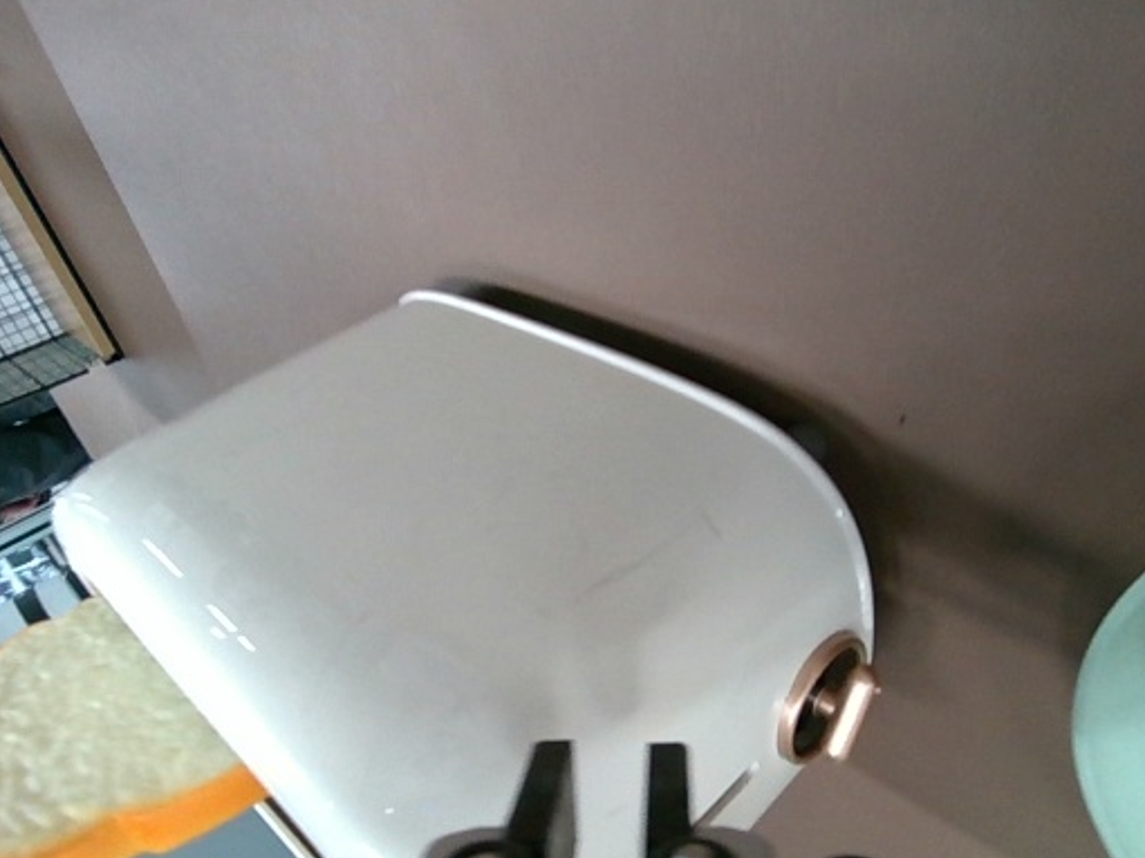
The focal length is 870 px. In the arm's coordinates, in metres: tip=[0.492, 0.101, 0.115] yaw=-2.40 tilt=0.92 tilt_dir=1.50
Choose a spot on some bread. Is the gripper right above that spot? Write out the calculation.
Bread: pixel (84, 765)
Spot straight below the gripper: (957, 448)
Gap right in the image ≈ -0.119 m
Gap up in the image ≈ -0.047 m
Image right, in the arm's axes = (cos(yaw), sin(yaw)) = (cos(-2.40), sin(-2.40)) = (-0.737, -0.675)
Image up, in the arm's axes = (-sin(yaw), cos(yaw)) = (0.675, -0.737)
Move = gap right · image right + gap up · image up = -0.119 · (-0.737, -0.675) + (-0.047) · (0.675, -0.737) = (0.056, 0.115) m
Target = tip + move = (0.492, 0.101) + (0.056, 0.115) = (0.548, 0.216) m
Length of the move = √(0.056² + 0.115²) = 0.128 m
Lined up (within 0.02 m)? 0.128 ≥ 0.02, so no
